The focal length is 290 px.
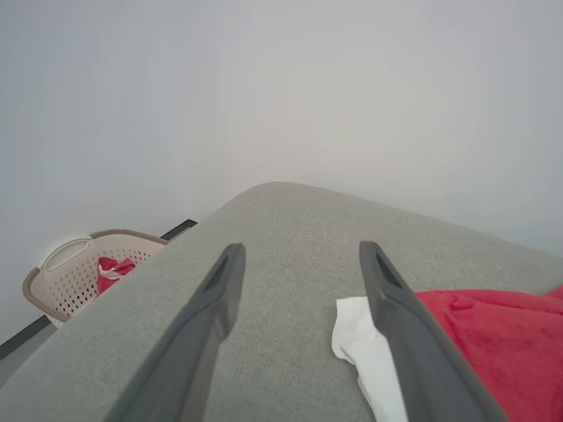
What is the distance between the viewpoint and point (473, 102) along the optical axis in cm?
48.3

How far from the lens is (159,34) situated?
0.641 m

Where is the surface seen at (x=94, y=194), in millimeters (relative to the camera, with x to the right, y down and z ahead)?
(-412, -37, 658)

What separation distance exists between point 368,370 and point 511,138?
523 mm

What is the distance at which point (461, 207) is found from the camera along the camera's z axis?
58.6 cm

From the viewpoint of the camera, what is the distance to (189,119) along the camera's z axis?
0.770m

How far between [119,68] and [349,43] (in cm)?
47.7

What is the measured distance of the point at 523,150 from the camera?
0.487 m

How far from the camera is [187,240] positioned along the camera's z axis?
0.362 m

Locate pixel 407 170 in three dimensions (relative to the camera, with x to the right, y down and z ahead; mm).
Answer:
(272, -86, 596)

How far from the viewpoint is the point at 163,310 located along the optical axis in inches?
10.86

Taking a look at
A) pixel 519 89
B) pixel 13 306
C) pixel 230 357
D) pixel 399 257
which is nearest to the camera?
pixel 230 357

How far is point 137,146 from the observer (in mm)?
718

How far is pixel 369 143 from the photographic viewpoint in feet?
1.974

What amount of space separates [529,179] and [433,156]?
0.187 meters

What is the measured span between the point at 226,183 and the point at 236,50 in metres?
0.348

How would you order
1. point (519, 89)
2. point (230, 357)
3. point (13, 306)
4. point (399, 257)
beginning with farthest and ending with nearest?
point (13, 306) > point (519, 89) > point (399, 257) > point (230, 357)

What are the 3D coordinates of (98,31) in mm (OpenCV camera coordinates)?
(-348, -342, 548)

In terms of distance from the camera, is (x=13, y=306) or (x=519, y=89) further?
(x=13, y=306)

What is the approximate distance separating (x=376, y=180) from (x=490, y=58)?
30.7 centimetres

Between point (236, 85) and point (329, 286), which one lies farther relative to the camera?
point (236, 85)

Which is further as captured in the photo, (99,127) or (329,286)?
(99,127)

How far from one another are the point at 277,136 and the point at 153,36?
34.9cm
